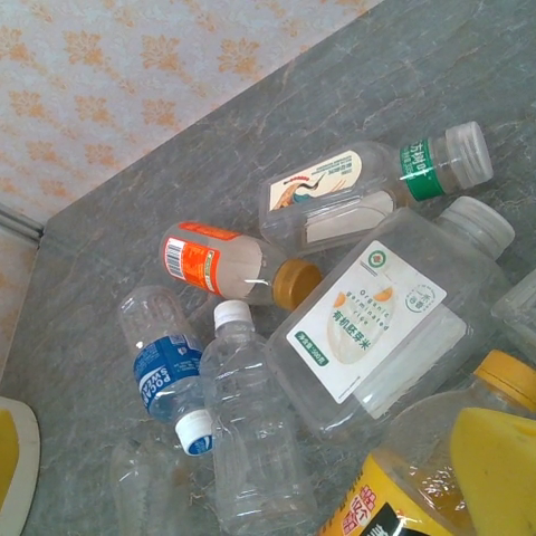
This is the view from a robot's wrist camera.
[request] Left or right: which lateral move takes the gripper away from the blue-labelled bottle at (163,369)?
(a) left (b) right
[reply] b
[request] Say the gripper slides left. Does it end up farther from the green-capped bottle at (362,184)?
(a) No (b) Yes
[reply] b
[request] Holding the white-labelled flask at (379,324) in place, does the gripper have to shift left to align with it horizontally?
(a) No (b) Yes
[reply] a
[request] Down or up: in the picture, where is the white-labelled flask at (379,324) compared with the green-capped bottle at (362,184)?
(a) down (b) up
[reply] a
